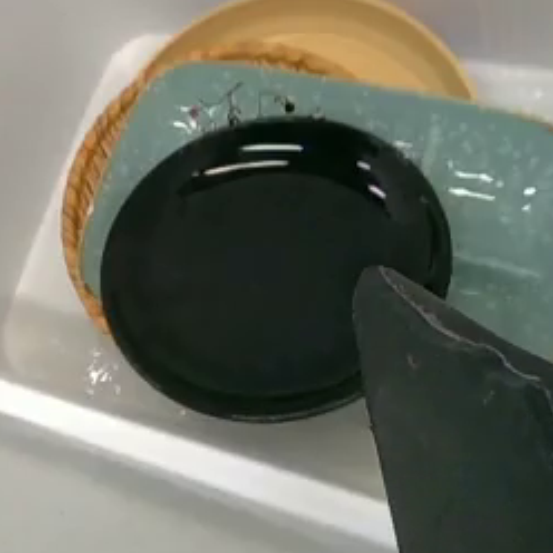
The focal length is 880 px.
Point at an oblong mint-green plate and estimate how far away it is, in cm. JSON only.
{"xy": [505, 175], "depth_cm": 36.4}
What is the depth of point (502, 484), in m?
0.087
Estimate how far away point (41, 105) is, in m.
0.531
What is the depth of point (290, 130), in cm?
40.2
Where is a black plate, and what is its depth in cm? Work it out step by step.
Location: (237, 253)
Opposite edges: (163, 391), (375, 139)
Apparent size = √((375 − 163)² + (391 − 139)²) = 329 px
Actual size ≈ 14.5 cm
Distance from the camera = focal length × actual size / apparent size = 880 × 14.5 / 329 = 38.8 cm
